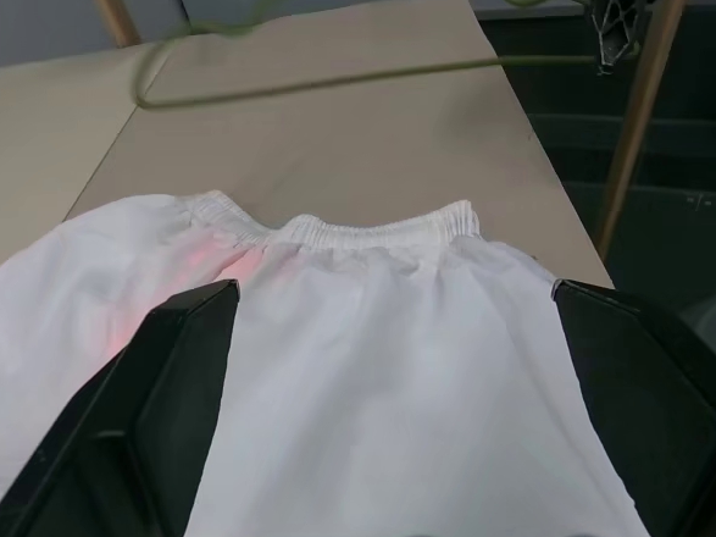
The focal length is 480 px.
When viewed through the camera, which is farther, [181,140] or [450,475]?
[181,140]

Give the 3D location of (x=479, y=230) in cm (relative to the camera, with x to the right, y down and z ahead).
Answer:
(7.4, -2.4, 29.5)

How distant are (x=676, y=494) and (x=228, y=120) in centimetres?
45.1

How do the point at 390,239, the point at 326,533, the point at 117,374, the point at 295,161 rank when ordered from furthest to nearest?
the point at 295,161, the point at 390,239, the point at 326,533, the point at 117,374

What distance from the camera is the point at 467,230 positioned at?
0.284 meters

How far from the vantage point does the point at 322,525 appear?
182 mm

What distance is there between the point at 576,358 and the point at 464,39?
0.472 metres

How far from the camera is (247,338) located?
0.805ft

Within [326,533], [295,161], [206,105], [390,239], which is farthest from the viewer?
[206,105]

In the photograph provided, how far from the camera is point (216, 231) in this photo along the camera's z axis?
32.6 cm

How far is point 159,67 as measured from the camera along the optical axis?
571 millimetres

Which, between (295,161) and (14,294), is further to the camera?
(295,161)

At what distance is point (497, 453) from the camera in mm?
194

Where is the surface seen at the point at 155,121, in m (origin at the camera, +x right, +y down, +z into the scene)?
(-0.202, -0.147, 0.475)

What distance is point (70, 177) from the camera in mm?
424

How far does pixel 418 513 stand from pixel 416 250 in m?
0.142

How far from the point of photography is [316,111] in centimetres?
43.3

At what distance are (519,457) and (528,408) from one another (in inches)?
0.89

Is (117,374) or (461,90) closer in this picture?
(117,374)

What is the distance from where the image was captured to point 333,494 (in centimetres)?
19.0

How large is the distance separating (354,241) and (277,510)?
6.34 inches

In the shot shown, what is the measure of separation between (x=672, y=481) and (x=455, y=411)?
145 mm

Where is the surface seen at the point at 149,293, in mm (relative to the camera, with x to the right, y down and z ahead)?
(-125, 15, 285)
